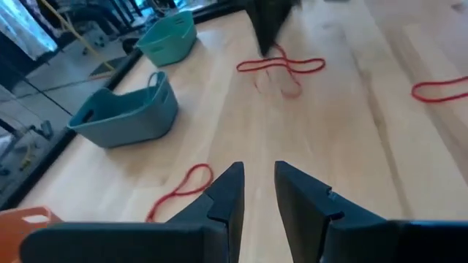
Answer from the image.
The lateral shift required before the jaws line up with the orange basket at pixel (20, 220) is 240 millimeters left.
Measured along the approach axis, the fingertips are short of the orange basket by 106 millimeters.
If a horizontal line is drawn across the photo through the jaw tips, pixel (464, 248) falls below it.
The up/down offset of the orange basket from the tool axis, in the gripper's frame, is 116 millimeters down.
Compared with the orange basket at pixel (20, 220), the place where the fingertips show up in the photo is higher.
